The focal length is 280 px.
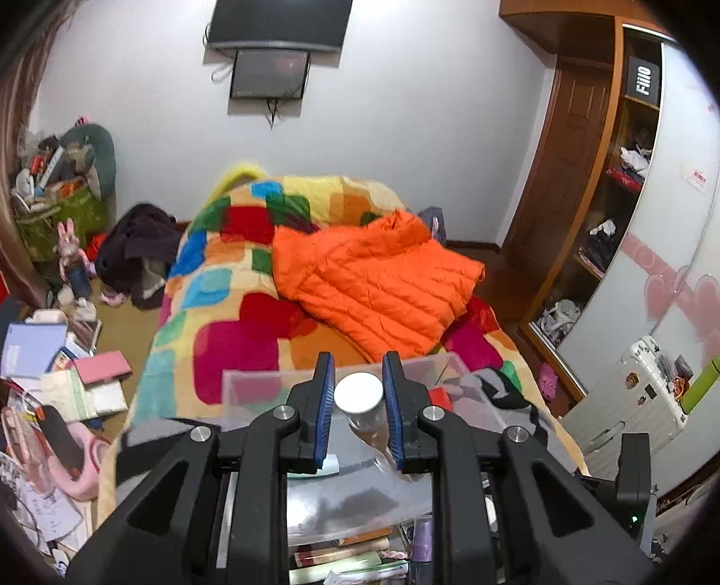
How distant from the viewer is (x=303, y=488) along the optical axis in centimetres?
21.4

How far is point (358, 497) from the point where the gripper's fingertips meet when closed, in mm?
188

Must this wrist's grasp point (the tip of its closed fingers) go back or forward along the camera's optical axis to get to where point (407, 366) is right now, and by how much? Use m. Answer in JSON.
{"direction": "forward", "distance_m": 0.162}

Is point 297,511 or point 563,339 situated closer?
point 297,511

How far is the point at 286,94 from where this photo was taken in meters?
1.158

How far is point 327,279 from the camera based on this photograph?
0.579 metres

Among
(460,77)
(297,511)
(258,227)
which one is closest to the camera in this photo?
(297,511)

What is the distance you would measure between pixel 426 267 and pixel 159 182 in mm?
1601

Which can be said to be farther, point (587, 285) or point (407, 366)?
point (587, 285)

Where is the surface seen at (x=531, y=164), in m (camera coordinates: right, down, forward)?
(1.474, -1.086, 1.874)

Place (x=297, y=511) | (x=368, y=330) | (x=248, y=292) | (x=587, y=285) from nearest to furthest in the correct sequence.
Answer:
(x=297, y=511) < (x=368, y=330) < (x=248, y=292) < (x=587, y=285)

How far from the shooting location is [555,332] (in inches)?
51.10

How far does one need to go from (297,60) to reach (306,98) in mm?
253

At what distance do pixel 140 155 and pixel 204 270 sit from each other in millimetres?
1259

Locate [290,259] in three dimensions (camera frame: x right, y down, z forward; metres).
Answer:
(-0.161, -0.073, 0.626)

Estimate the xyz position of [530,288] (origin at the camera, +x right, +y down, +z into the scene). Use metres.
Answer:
(1.404, -0.018, 1.979)

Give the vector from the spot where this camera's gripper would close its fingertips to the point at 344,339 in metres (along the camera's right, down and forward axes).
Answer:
(-0.030, 0.055, 0.377)

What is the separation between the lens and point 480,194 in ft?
6.665

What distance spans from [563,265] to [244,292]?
4.851 feet

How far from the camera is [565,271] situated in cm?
124.8

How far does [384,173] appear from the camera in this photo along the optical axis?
67.65 inches

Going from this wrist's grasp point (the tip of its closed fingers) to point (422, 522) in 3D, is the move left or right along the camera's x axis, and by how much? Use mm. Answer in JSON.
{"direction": "right", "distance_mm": 60}

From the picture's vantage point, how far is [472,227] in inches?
88.59

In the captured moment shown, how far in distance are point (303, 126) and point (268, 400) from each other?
1.555 m

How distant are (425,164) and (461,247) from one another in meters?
0.889

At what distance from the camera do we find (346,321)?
20.24 inches

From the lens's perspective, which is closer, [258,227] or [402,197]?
[258,227]
